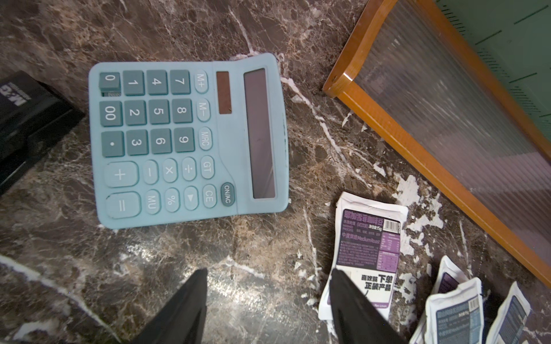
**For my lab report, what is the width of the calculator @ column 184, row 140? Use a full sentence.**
The calculator @ column 184, row 140 has a width of 0.14 m.

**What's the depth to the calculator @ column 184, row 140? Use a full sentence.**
The range from the camera to the calculator @ column 184, row 140 is 0.15 m.

